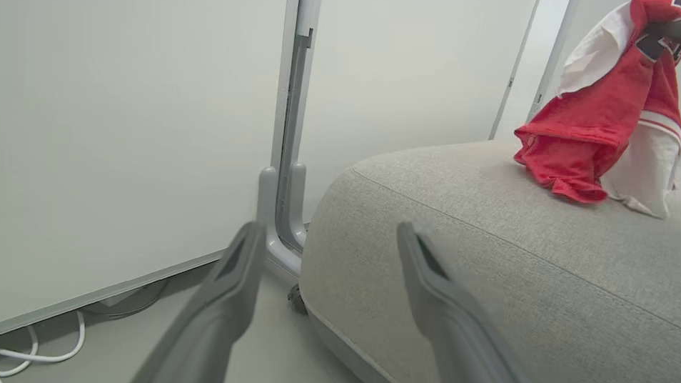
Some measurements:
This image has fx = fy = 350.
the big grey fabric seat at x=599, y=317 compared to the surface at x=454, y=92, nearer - The big grey fabric seat at x=599, y=317.
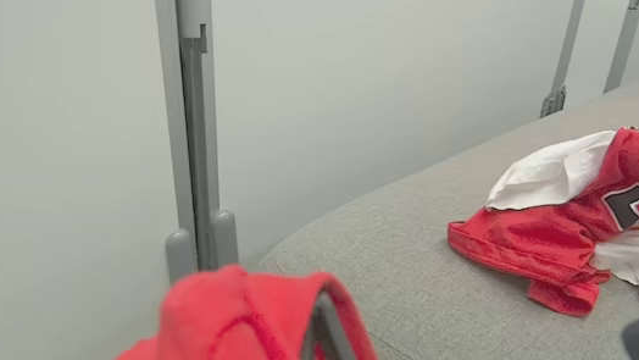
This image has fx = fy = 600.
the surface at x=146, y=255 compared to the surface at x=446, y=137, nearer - The surface at x=146, y=255.
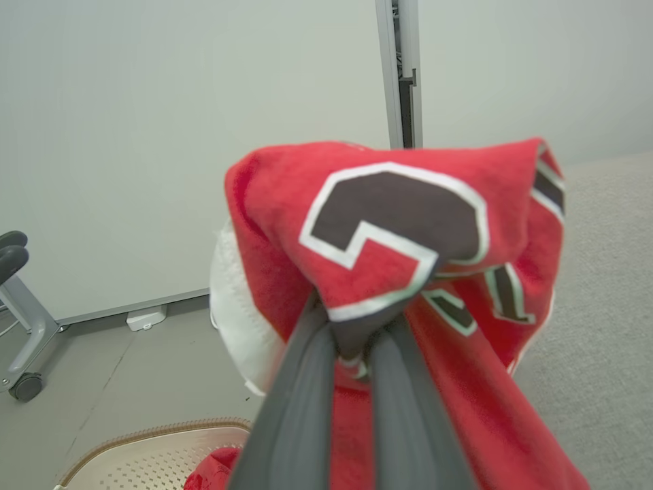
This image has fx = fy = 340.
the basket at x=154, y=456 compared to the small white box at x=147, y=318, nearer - The basket.
